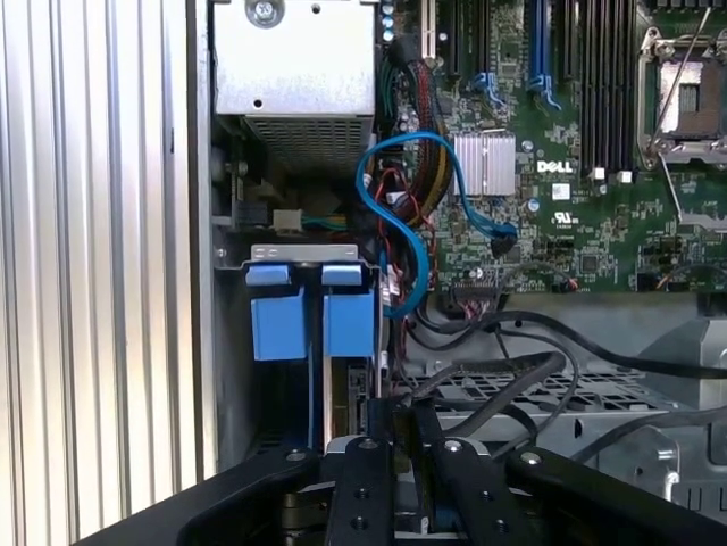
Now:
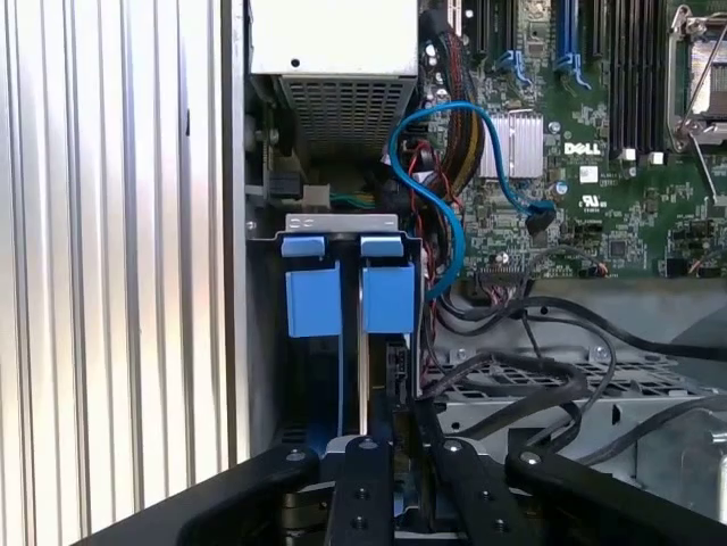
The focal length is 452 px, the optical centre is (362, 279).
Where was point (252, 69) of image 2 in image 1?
[217, 110]
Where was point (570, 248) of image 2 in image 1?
[543, 263]
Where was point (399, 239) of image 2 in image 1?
[358, 268]
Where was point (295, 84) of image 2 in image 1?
[260, 122]
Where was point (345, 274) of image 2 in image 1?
[310, 300]
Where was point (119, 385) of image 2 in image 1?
[106, 395]
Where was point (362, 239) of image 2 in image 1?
[324, 268]
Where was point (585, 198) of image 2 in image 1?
[557, 215]
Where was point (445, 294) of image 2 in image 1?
[421, 308]
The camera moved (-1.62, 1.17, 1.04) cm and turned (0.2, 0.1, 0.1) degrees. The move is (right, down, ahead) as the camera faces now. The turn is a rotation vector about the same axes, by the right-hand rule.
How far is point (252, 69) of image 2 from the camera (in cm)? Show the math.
Match in image 1: (217, 110)
Lens distortion: small
Without the rotation = (217, 110) rotated by (-0.2, -0.1, -0.1) degrees = (216, 112)
Parallax in y = 112 − 69 = 43 px
Pixels from centre = 112 − 279 = -167 px
Depth = (focal length × move down − pixels from centre × move ahead) ÷ parallax = (452 × 1.17 − (-167) × 1.04) ÷ 43 = (528.84 − (-173.68)) ÷ 43 = 702.52 ÷ 43 = 16.3 cm
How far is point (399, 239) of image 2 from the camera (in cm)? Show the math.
Match in image 1: (358, 268)
Lens distortion: small
Without the rotation = (358, 268) rotated by (-0.2, -0.1, -0.1) degrees = (357, 270)
Parallax in x = 357 − 399 = -42 px
Pixels from centre = 357 − 362 = -5 px
Depth = (focal length × move right − pixels from centre × move ahead) ÷ parallax = (452 × (-1.62) − (-5) × 1.04) ÷ (-42) = (-732.24 − (-5.2)) ÷ (-42) = -727.04 ÷ (-42) = 17.3 cm
